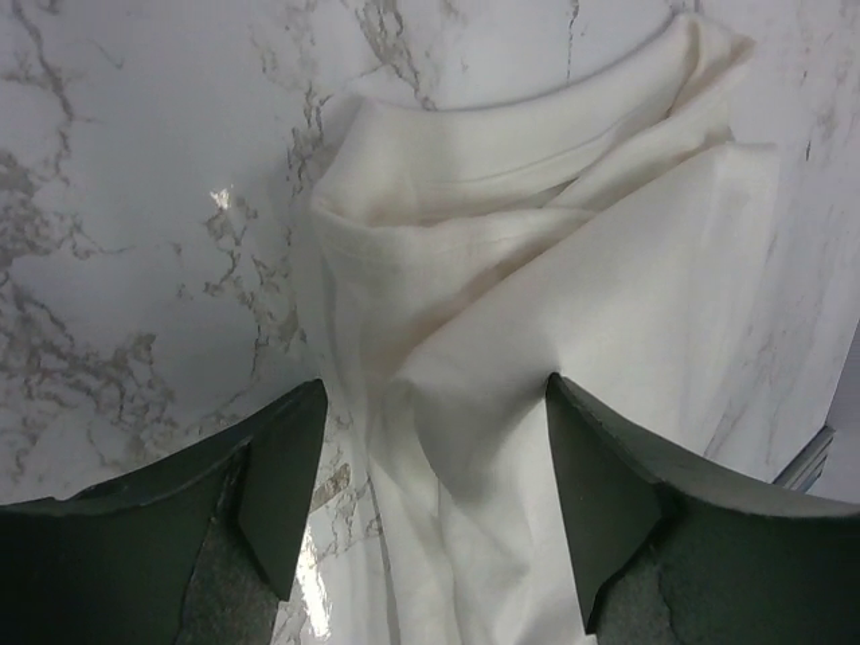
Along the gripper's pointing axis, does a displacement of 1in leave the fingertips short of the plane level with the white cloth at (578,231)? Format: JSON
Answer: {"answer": true}
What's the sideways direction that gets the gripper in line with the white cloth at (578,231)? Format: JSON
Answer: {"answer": "right"}
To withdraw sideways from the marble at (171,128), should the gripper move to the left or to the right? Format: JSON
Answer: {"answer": "right"}
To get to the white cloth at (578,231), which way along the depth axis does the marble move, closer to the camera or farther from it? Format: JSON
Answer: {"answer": "farther"}
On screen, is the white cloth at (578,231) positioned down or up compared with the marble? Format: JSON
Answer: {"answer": "down"}
